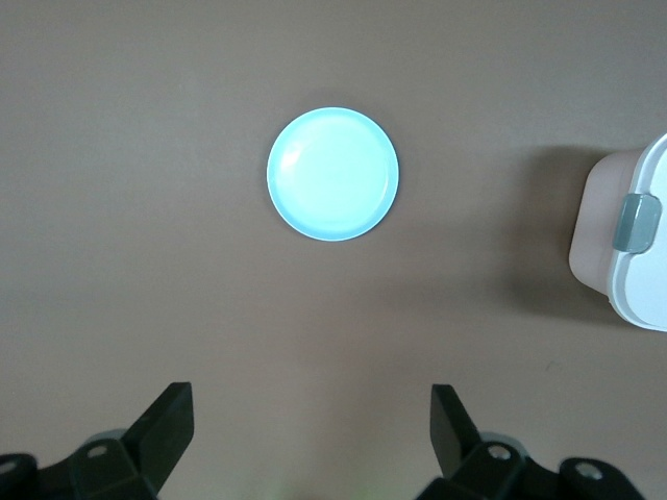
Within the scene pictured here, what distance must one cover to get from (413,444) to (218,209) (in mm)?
488

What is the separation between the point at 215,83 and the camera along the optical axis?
566 mm

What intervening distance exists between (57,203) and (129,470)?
633 mm

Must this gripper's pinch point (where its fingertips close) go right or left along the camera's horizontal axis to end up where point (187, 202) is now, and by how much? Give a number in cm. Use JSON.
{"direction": "left", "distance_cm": 21.1}

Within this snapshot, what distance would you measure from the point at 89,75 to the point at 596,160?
0.738m

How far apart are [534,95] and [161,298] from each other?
0.626 metres

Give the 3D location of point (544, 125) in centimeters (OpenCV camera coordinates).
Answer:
(29.8, -18.5, 57.6)

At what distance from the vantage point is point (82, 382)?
0.644m

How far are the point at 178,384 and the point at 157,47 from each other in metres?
0.563

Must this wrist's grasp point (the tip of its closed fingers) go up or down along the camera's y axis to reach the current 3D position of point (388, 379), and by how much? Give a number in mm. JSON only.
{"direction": "down", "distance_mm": 137}

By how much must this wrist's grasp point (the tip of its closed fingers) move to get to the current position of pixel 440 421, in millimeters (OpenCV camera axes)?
(46, -5, -26)

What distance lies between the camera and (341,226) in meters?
0.593

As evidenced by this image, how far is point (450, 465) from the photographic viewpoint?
0.123m

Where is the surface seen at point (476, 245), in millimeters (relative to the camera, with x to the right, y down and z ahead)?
(210, -14, 606)

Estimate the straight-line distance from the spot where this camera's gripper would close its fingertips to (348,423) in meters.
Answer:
0.536

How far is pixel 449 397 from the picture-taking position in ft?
0.448

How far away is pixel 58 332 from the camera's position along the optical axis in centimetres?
63.0

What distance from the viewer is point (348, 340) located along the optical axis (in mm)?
631

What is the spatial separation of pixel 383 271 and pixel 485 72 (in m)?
0.317

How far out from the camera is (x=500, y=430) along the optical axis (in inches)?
25.88

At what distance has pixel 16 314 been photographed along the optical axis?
24.59 inches

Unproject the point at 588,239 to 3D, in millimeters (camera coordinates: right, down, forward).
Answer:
(340, -21, 542)

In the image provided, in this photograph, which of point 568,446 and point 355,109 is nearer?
point 355,109

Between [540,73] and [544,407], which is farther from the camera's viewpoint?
[544,407]

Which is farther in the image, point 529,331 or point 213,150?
point 529,331
